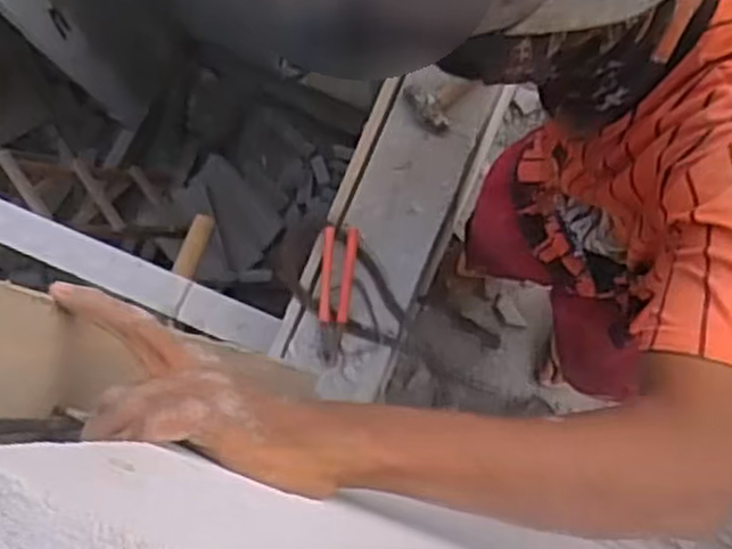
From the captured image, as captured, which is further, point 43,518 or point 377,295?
point 377,295

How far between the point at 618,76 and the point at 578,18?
0.320 ft

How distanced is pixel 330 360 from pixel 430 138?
41.2cm

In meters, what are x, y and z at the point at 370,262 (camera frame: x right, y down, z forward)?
(0.007, -0.019, 1.469)

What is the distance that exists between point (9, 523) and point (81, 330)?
0.25 metres

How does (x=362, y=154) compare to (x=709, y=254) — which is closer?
(x=709, y=254)

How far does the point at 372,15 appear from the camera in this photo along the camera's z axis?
0.68m

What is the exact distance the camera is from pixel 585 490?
0.49 m

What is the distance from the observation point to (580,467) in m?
0.49

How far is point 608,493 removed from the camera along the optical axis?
496 millimetres

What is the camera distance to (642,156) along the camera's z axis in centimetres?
69.0

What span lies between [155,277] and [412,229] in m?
0.52

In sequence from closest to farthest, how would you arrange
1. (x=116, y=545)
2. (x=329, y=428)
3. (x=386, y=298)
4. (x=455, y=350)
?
1. (x=116, y=545)
2. (x=329, y=428)
3. (x=386, y=298)
4. (x=455, y=350)

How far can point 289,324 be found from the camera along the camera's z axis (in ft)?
4.87

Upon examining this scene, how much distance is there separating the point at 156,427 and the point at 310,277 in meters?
1.10

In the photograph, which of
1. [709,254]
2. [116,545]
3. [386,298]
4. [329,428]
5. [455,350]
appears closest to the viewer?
[116,545]

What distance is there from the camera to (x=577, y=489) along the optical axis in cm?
48.6

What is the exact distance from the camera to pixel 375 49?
2.293 ft

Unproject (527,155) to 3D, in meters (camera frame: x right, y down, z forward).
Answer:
(0.219, -0.161, 1.212)

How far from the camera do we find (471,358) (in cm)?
200.3

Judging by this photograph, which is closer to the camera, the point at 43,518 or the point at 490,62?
the point at 43,518

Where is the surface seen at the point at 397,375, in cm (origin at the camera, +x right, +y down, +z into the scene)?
(7.3, 23.4, 204.5)

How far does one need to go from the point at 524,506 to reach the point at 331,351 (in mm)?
974
